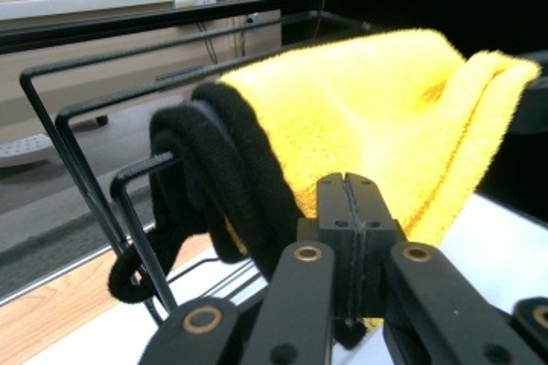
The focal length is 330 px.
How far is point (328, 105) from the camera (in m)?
0.132
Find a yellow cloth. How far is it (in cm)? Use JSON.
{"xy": [376, 108], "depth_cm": 14.7}
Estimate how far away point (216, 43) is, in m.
1.400
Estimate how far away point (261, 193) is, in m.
0.118
